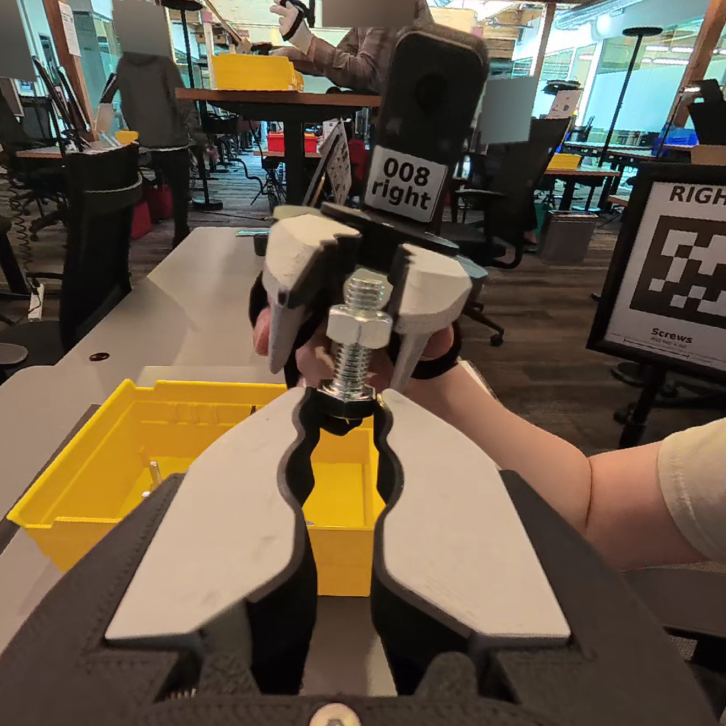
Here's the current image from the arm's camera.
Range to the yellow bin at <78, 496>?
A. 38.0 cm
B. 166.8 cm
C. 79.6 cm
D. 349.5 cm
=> A
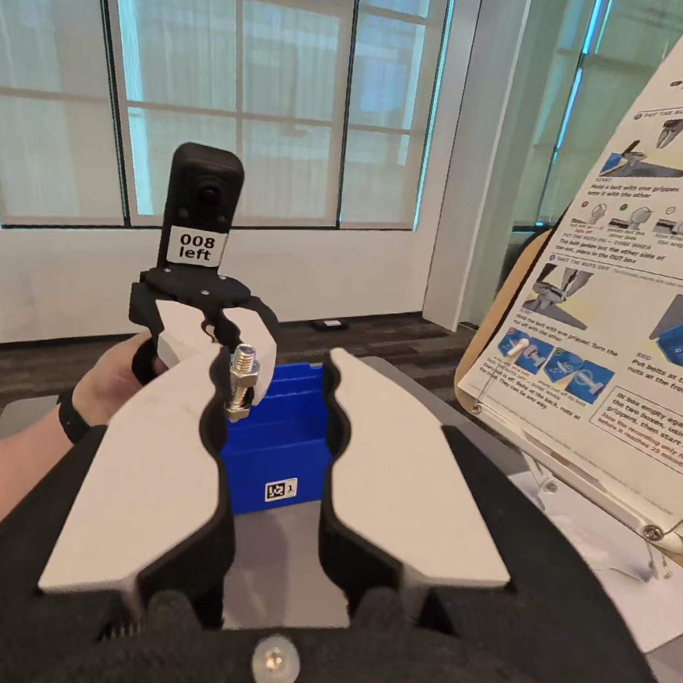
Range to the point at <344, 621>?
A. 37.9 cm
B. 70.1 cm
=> A
